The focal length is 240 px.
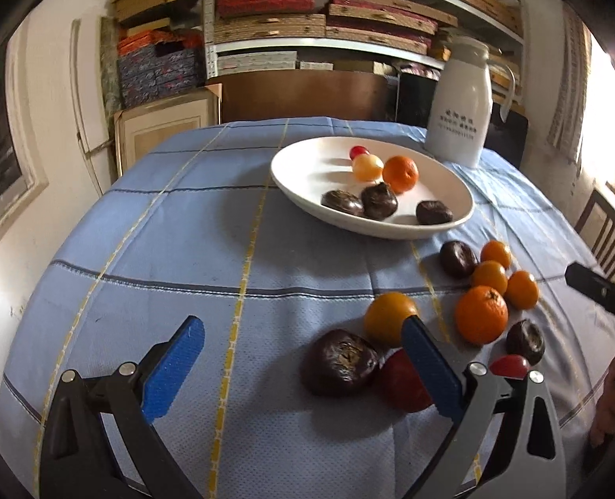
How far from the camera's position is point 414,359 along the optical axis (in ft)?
0.301

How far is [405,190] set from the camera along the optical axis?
0.914 ft

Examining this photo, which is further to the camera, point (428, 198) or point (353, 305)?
point (428, 198)

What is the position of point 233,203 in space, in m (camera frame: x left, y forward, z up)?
(0.089, 0.278, 0.056)

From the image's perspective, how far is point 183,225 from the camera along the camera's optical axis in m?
0.245

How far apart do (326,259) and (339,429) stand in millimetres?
139

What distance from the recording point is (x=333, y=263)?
0.210 metres

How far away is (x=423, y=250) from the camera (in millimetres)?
224

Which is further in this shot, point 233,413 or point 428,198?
point 428,198

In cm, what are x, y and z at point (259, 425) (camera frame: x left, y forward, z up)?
(2.7, 11.0, -10.1)

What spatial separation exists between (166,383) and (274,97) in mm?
1228

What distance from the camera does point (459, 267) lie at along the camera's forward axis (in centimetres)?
18.9

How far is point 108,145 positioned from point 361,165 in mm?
1443

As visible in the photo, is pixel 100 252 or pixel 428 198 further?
pixel 428 198

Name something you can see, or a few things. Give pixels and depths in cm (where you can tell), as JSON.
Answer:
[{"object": "chair", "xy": [599, 228]}, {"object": "white oval plate", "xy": [306, 169], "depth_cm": 32.3}, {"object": "white thermos jug", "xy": [461, 110], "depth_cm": 35.4}, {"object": "blue checked tablecloth", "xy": [188, 236], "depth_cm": 23.1}]

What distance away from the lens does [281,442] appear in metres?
0.103

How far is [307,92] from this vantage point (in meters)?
1.001

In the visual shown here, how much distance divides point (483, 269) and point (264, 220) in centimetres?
22.0
